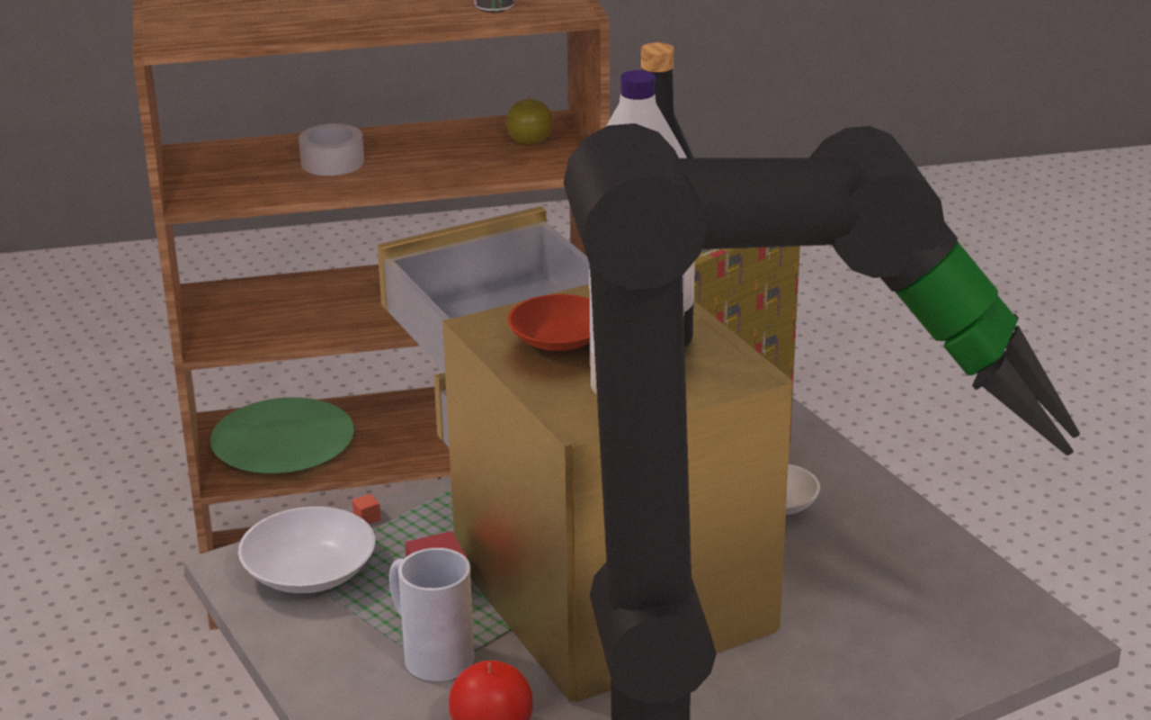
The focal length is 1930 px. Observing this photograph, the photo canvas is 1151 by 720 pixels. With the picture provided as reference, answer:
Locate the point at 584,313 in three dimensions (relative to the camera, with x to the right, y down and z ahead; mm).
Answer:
(9, -47, 1940)

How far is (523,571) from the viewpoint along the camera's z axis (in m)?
1.919

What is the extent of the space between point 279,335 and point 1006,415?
1632 millimetres

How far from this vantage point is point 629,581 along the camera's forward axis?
1.634 metres

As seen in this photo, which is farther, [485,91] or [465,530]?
[485,91]

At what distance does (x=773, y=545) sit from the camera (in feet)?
6.319

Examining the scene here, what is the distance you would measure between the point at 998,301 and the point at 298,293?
1.952 m

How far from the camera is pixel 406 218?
4946 mm

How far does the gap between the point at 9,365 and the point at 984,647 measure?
9.529ft

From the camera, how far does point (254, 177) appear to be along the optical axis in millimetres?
3194

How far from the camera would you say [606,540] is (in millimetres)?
1643

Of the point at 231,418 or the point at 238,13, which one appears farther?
the point at 231,418

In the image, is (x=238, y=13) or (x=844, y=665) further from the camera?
(x=238, y=13)

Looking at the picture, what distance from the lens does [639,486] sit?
158.0 cm

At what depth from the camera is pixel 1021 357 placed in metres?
1.663

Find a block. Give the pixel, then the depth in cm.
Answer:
[367,508], 215.5 cm

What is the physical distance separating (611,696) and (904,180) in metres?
0.528

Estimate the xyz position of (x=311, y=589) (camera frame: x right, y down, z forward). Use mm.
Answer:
(-276, 240, 2017)
